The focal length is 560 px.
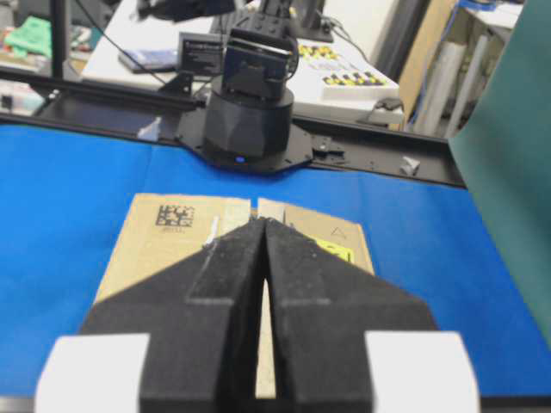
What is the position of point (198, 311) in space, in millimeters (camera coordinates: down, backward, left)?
(13, -73, 10)

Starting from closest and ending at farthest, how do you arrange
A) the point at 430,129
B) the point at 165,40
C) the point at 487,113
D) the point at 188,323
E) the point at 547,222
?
the point at 188,323, the point at 547,222, the point at 487,113, the point at 165,40, the point at 430,129

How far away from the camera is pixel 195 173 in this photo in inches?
30.11

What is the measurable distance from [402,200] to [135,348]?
2.490 feet

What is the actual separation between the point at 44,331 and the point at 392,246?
411 millimetres

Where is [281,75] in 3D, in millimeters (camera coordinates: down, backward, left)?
(-180, -723, -14)

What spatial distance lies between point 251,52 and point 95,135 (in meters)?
0.265

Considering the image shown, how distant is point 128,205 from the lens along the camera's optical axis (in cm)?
67.5

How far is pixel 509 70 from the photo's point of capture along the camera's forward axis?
83.5 cm

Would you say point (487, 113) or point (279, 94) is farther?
point (487, 113)

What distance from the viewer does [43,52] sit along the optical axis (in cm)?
282.4

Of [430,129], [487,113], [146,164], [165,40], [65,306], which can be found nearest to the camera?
[65,306]

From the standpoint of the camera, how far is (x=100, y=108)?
90.1 centimetres

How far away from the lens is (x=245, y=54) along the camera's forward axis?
2.321ft

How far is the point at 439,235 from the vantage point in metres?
0.737

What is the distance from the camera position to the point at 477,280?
0.667 meters

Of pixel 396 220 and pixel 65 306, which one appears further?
pixel 396 220

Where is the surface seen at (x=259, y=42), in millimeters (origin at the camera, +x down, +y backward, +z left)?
(-219, -714, 15)

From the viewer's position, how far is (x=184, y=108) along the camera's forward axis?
0.945 meters

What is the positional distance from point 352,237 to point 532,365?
0.238 meters

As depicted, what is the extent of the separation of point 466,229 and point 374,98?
1.841 ft

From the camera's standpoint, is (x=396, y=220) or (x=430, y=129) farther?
(x=430, y=129)

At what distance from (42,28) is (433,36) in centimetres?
209.1
